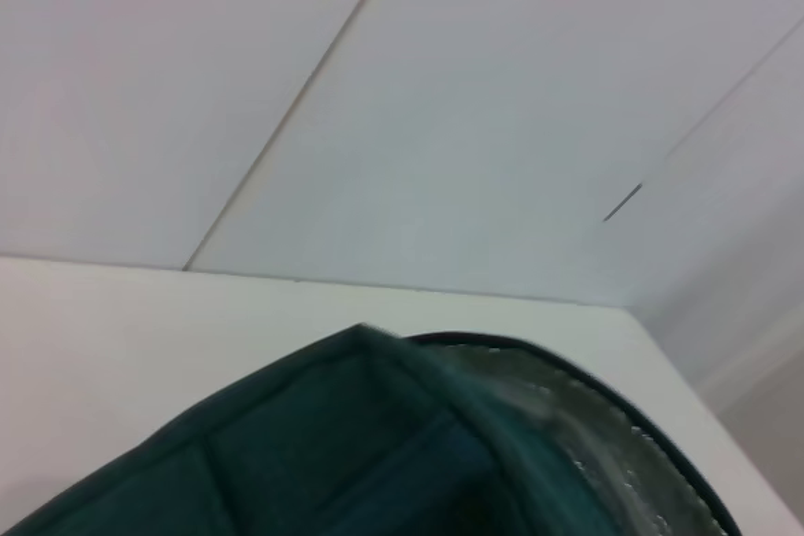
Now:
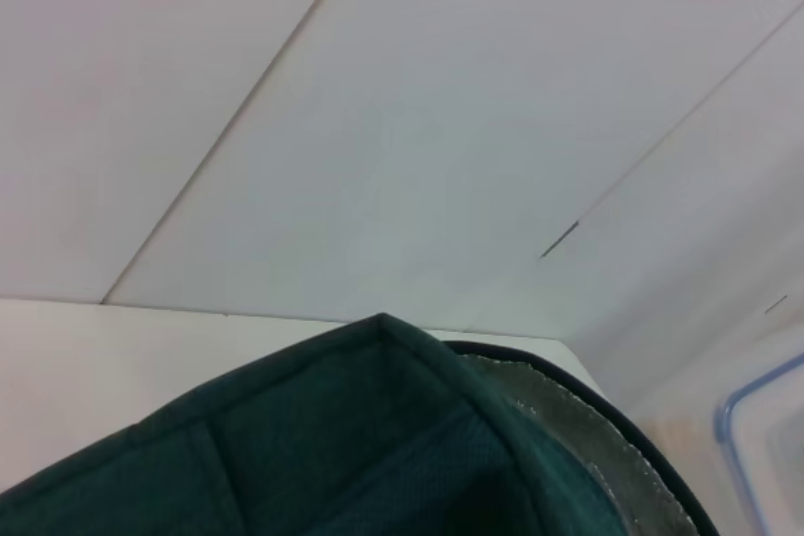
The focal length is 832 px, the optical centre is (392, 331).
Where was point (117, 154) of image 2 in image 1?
[198, 124]
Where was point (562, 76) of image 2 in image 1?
[622, 34]
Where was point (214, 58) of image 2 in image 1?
[287, 28]
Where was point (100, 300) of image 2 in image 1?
[183, 266]
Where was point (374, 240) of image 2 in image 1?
[439, 205]
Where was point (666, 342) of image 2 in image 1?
[734, 307]
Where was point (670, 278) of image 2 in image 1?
[737, 241]
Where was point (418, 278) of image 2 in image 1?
[482, 243]
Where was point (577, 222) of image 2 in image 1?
[640, 184]
